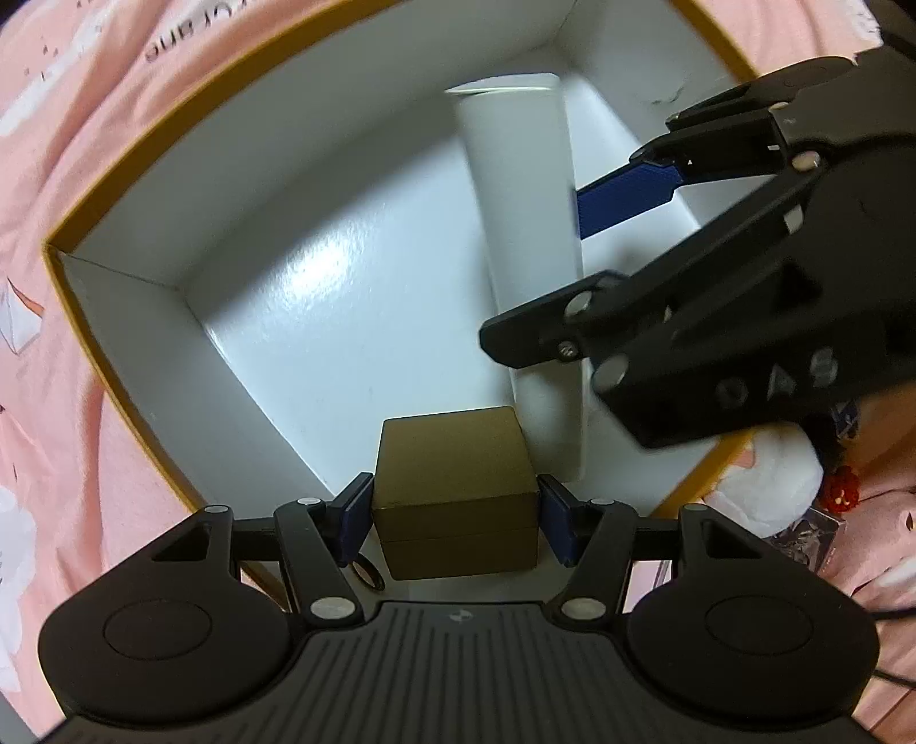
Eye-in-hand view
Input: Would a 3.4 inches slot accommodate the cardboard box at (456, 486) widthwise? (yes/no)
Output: yes
